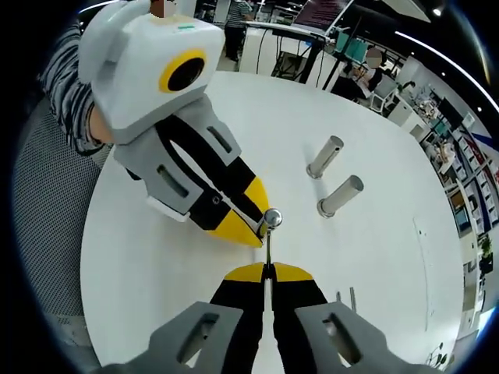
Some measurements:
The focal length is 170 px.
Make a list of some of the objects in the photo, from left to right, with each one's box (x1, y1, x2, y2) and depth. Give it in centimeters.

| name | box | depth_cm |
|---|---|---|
| silver metal cylinder | [306, 136, 344, 179] | 21.2 |
| silver metal cylinder | [317, 175, 364, 218] | 18.3 |

